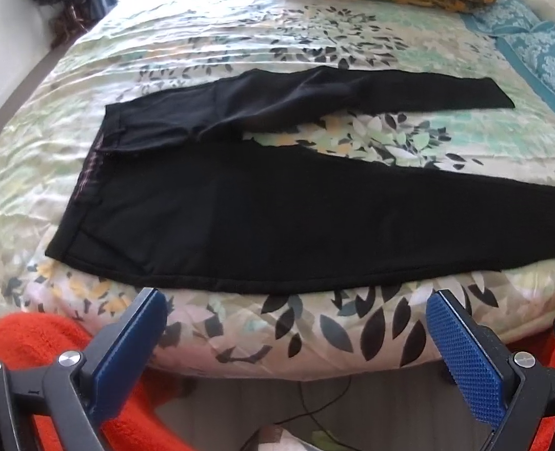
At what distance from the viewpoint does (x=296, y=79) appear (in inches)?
22.90

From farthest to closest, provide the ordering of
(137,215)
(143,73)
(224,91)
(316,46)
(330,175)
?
(316,46), (143,73), (224,91), (330,175), (137,215)

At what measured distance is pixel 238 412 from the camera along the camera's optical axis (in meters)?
0.658

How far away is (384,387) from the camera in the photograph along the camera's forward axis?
68.0cm

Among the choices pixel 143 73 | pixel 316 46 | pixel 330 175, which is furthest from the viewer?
pixel 316 46

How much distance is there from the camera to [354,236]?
38.0 cm

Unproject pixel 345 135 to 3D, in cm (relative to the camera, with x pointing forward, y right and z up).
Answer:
(49.8, 11.2, 14.7)

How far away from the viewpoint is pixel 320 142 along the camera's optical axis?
0.487m

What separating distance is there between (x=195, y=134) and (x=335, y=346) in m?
0.349

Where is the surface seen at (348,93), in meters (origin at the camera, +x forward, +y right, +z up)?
(0.508, 0.122, 0.230)

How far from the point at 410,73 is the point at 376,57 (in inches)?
4.12

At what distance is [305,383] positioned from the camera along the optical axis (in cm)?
69.4

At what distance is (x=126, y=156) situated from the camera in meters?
0.452

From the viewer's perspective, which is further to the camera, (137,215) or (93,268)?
(137,215)

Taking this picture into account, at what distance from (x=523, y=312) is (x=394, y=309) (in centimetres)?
20.1

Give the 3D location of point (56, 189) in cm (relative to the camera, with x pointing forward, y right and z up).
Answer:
(44.0, -37.6, 5.2)

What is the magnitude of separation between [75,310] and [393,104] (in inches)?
24.60

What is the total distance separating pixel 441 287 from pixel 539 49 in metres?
0.963

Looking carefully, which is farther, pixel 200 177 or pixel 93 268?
pixel 200 177

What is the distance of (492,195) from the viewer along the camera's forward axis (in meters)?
0.414

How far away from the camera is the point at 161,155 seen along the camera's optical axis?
0.446 meters

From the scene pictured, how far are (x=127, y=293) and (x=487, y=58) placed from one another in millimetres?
1075

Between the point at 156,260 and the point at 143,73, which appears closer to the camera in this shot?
the point at 156,260
